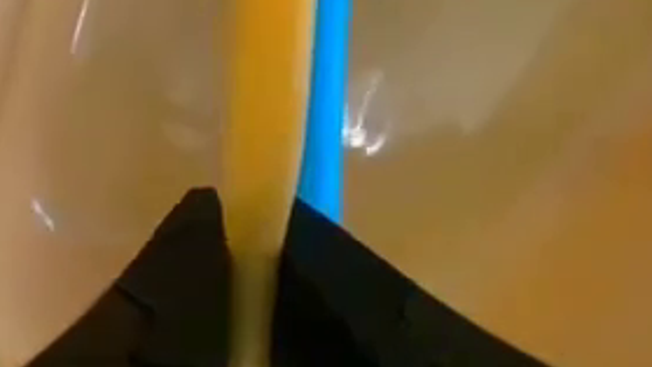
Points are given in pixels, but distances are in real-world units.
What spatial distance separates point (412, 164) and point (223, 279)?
0.324 ft

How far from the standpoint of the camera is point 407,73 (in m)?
0.157

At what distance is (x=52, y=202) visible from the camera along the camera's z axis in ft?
0.556

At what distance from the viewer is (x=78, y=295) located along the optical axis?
0.185m

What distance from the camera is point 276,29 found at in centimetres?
7.8

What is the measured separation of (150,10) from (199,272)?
0.255 ft

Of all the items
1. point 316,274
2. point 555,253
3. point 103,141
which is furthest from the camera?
point 555,253

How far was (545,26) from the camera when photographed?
151 millimetres

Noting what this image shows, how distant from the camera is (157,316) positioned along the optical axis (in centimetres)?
6.9

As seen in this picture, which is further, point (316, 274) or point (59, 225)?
point (59, 225)

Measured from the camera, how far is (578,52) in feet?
0.513

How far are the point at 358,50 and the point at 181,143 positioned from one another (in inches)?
1.67

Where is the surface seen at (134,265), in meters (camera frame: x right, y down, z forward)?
(-0.020, 0.009, 0.079)

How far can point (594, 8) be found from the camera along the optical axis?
149 millimetres

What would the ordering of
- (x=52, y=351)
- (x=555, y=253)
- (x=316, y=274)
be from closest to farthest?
(x=52, y=351) < (x=316, y=274) < (x=555, y=253)

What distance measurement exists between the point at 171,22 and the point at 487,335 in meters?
0.094

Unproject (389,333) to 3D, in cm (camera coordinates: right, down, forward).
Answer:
(0.5, 1.3, 7.1)

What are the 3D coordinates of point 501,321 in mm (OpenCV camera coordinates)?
(39, 31, 192)

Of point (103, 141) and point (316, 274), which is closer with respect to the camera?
point (316, 274)

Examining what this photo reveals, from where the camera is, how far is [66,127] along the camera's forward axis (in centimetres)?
15.7

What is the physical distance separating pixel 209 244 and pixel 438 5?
0.080 metres
